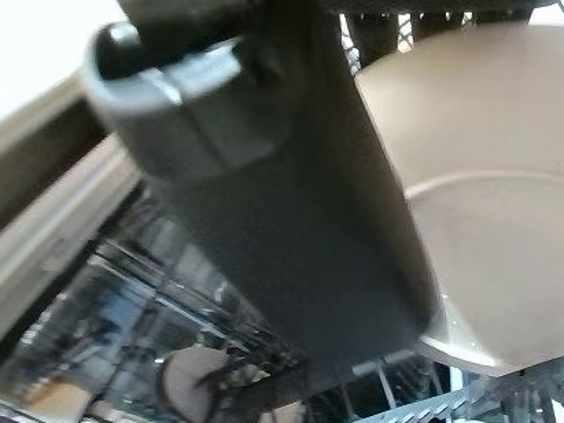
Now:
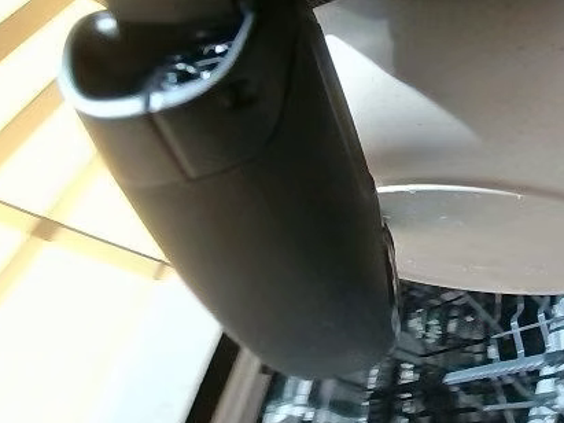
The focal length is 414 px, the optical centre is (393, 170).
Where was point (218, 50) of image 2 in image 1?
moved
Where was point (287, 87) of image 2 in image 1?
on the gripper
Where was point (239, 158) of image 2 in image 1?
on the gripper
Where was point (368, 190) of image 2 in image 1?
moved
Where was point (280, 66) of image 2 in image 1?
on the gripper
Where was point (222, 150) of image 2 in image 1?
on the gripper
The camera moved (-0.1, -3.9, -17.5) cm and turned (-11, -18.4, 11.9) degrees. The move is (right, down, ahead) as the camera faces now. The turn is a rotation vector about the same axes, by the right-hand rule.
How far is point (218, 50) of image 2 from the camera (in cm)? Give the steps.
Match in image 1: it moved, so can't triangulate
Estimated depth ≈ 5.7 cm
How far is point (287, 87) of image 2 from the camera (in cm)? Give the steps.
Match in image 1: it moves with the camera, so can't triangulate
Estimated depth ≈ 6.1 cm
